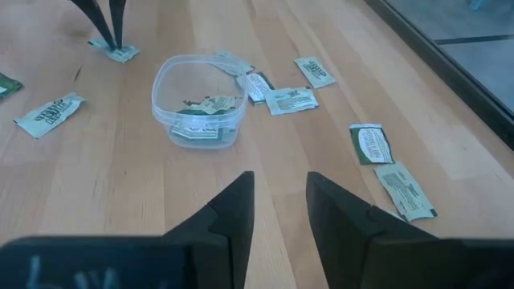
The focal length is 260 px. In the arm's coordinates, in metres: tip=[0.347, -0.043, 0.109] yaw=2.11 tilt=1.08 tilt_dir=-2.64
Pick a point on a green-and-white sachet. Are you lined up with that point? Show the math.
Green-and-white sachet: pixel (370, 141)
Spot straight below the gripper: (259, 268)
Error right in the picture ≈ 0.121 m
Error up in the picture ≈ 0.129 m
Picture right, in the arm's axes = (cos(yaw), sin(yaw)) = (cos(2.11), sin(2.11)) = (-0.513, 0.858)
Picture up, in the arm's axes = (-sin(yaw), cos(yaw)) = (-0.858, -0.513)
Move = error right × picture right + error up × picture up = 0.121 × (-0.513, 0.858) + 0.129 × (-0.858, -0.513) = (-0.173, 0.038) m
Goal = tip + move = (0.347, -0.043) + (-0.173, 0.038) = (0.174, -0.005) m
Distance to move = √((-0.173)² + 0.038²) = 0.177 m
Lined up (within 0.02 m)? 0.177 ≥ 0.02, so no
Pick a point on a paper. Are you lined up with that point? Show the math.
Paper: pixel (46, 116)
Spot straight below the gripper: (259, 268)
Error right in the picture ≈ -0.223 m
Error up in the picture ≈ 0.137 m
Picture right, in the arm's axes = (cos(yaw), sin(yaw)) = (cos(2.11), sin(2.11)) = (-0.513, 0.858)
Picture up, in the arm's axes = (-sin(yaw), cos(yaw)) = (-0.858, -0.513)
Move = error right × picture right + error up × picture up = -0.223 × (-0.513, 0.858) + 0.137 × (-0.858, -0.513) = (-0.003, -0.262) m
Goal = tip + move = (0.347, -0.043) + (-0.003, -0.262) = (0.344, -0.305) m
Distance to move = √((-0.003)² + (-0.262)²) = 0.262 m
Lined up (within 0.02 m)? 0.262 ≥ 0.02, so no
